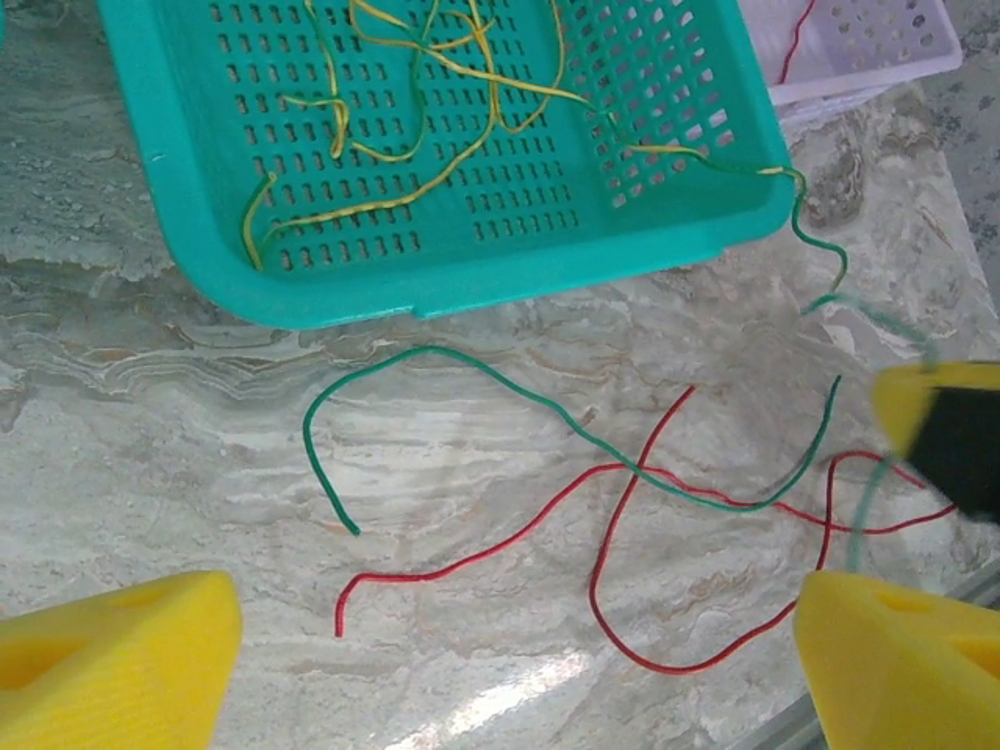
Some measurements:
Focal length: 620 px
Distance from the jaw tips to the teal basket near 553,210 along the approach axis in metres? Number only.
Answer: 0.283
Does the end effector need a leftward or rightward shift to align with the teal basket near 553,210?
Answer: right
